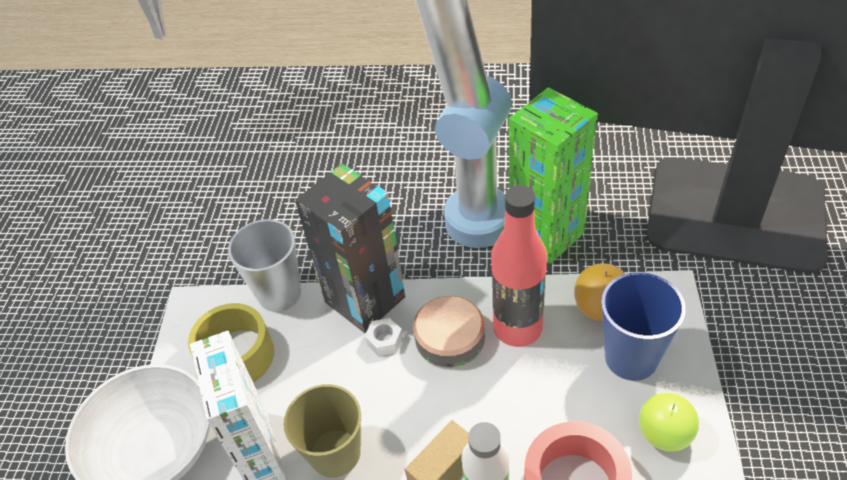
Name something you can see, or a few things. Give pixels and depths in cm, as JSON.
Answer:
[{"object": "box", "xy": [553, 165], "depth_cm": 89.7}]

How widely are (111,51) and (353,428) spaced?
7.173 ft

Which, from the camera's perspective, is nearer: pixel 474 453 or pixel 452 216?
pixel 474 453

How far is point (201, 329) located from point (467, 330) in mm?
320

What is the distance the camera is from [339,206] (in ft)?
2.807

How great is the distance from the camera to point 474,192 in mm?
998

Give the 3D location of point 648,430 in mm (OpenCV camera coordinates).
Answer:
(234, 198, 826)

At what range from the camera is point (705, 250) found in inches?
39.77

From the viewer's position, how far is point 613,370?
2.985 ft

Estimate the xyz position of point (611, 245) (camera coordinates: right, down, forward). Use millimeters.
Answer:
(247, 7, 1041)

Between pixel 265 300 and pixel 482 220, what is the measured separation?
0.297 meters

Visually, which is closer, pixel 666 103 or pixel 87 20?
pixel 666 103

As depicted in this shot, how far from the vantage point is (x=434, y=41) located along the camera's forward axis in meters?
0.844

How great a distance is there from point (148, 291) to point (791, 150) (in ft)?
2.988

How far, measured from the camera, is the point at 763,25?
2.757ft

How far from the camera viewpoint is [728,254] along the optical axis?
100.3 cm

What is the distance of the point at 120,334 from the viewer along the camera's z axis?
1012 millimetres

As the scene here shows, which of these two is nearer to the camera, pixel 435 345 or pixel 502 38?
pixel 435 345
